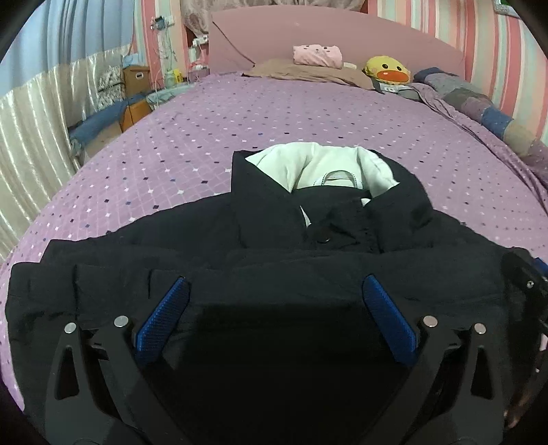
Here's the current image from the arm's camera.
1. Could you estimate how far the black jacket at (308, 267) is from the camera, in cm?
Roughly 11.8 cm from the viewpoint.
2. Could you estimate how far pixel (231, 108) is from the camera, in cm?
Roughly 51.4 cm from the viewpoint.
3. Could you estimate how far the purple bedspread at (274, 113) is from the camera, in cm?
Roughly 47.0 cm from the viewpoint.
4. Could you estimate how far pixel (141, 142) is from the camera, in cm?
Roughly 39.8 cm from the viewpoint.
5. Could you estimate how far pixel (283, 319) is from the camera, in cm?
Roughly 9.8 cm from the viewpoint.
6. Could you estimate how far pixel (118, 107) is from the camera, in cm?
Roughly 100.2 cm from the viewpoint.
